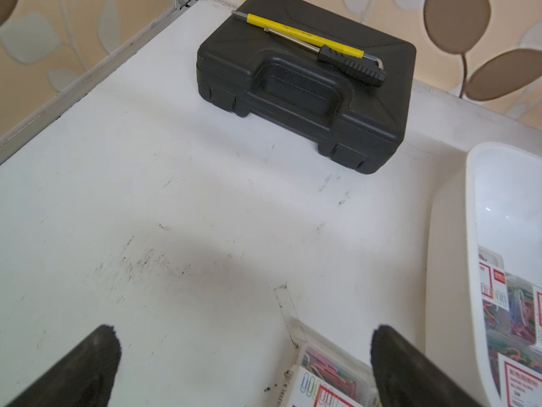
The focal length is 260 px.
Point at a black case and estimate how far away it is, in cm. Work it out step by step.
Position in the image: (258, 74)
Edge pixels: (209, 35), (406, 116)
Size in the image = sqrt((406 - 209)^2 + (116 - 35)^2) = 213 px
True size ≈ 22.4 cm
Depth = focal length * true size / size in the image = 260 * 22.4 / 213 = 27.3 cm
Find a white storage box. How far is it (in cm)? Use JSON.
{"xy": [510, 198], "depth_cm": 27.8}
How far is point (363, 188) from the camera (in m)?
0.297
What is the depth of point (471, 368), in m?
0.158
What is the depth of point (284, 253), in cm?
24.5
